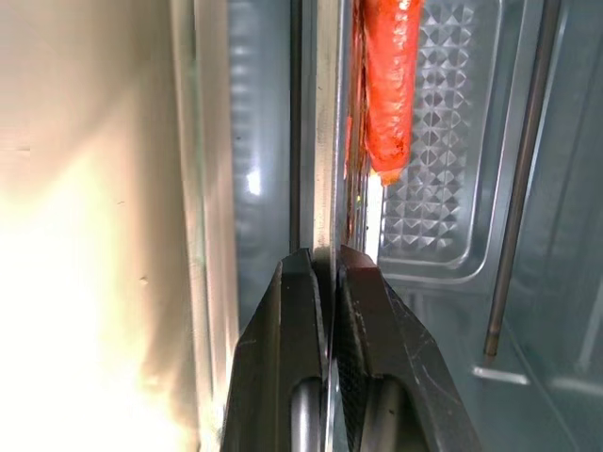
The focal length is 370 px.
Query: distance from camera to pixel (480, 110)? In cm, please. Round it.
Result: About 34 centimeters.
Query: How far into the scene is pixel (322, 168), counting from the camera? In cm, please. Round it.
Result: Roughly 8 centimeters.
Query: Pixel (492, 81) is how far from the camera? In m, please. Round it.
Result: It's 0.33 meters away.
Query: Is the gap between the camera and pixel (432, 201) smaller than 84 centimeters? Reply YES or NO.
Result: YES.
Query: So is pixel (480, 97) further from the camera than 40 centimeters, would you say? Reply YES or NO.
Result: NO.
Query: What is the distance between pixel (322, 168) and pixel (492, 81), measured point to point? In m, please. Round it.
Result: They're about 0.33 meters apart.
